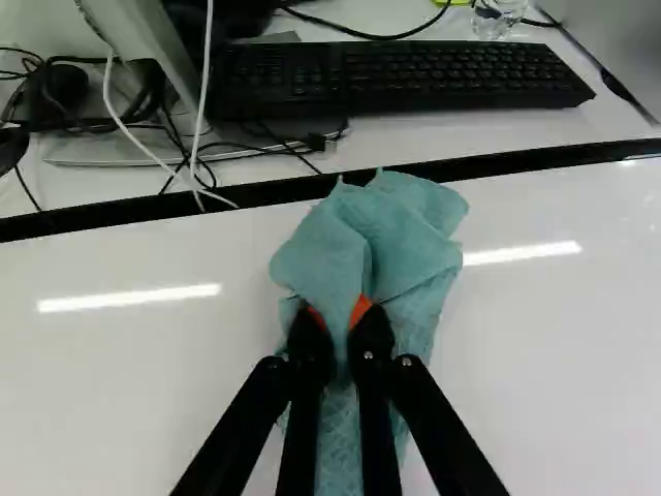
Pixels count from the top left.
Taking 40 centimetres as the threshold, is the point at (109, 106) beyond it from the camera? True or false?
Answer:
false
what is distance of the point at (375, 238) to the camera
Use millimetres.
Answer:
155
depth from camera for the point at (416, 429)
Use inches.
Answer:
4.2
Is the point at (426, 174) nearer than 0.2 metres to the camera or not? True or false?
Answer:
false
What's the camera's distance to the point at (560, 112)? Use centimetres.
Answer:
29.8
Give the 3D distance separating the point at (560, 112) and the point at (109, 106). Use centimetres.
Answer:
48.2
